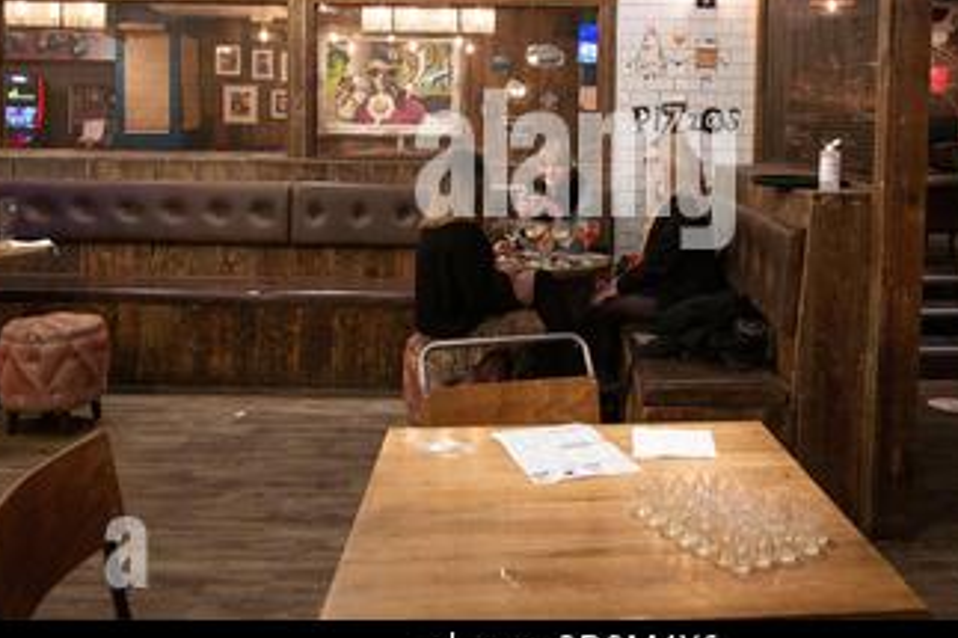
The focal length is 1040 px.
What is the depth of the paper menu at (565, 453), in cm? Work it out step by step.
Opposite edges: (492, 434), (638, 468)
Actual size ≈ 32.3 cm
Size in pixels = √((638 - 492)² + (468 - 434)²) = 150 px
Depth = focal length · actual size / size in pixels = 1040 · 32.3 / 150 = 223.9 cm
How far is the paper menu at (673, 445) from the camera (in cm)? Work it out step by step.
Opposite edges: (631, 443), (715, 443)
Actual size ≈ 18.9 cm
Size in pixels = 715 - 631 = 84 px
Depth = focal length · actual size / size in pixels = 1040 · 18.9 / 84 = 234.0 cm
